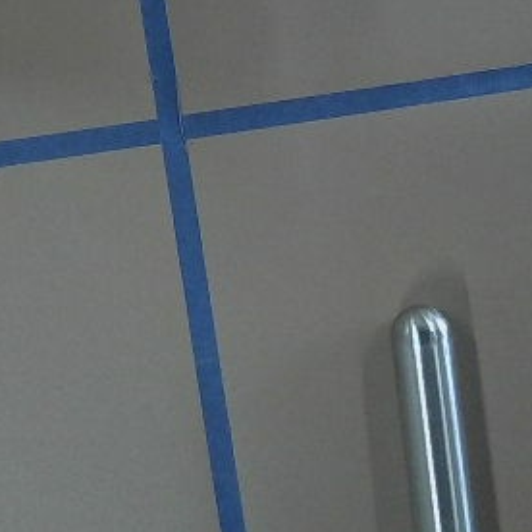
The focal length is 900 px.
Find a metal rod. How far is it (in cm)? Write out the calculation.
Location: (425, 355)
Edge pixels: (409, 465), (464, 459)
Size in pixels = sqrt((464 - 409)^2 + (465 - 459)^2) = 55 px
Actual size: about 2.2 cm
Distance from the camera = focal length * actual size / size in pixels = 900 * 2.2 / 55 = 36.0 cm
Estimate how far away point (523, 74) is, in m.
0.362
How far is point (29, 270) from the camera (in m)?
0.350
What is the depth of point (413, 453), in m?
0.354
